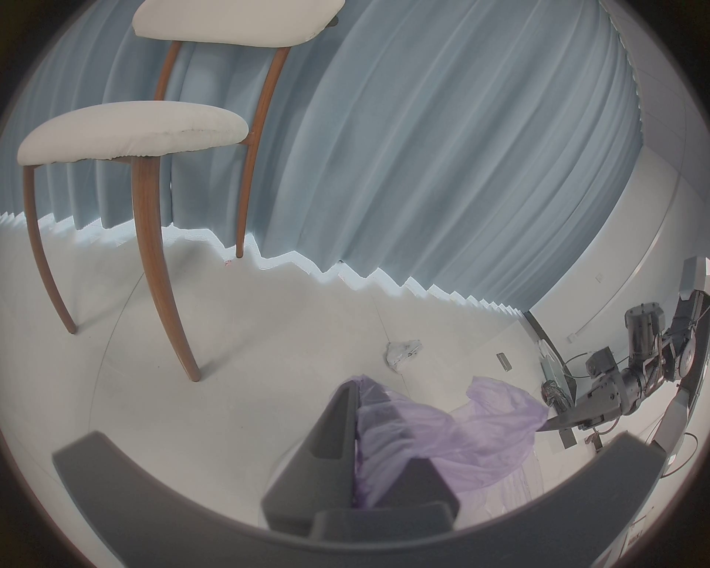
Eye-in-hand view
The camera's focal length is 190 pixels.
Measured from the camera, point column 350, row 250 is 75 cm away.
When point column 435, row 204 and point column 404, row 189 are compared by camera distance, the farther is point column 435, row 204.
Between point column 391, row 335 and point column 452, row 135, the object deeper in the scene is point column 391, row 335.
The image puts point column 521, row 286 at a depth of 127 cm.
